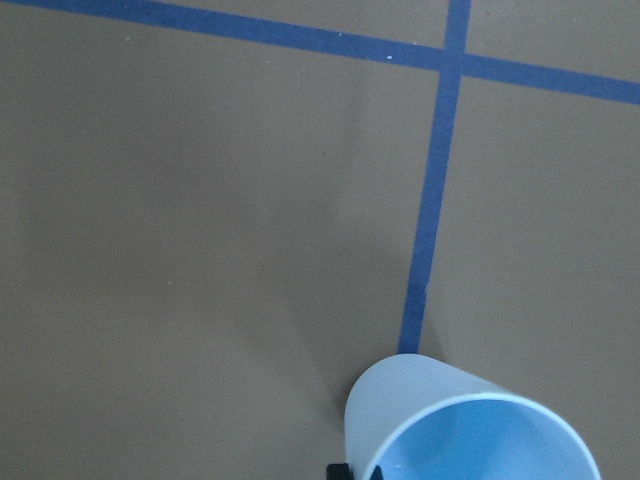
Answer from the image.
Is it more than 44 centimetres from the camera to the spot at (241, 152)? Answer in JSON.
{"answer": false}
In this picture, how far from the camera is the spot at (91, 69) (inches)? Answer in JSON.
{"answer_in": 7.8}
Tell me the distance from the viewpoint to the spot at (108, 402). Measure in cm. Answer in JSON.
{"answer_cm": 21.1}
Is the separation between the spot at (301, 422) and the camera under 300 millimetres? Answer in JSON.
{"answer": true}
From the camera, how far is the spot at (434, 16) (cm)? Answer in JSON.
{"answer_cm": 20.6}
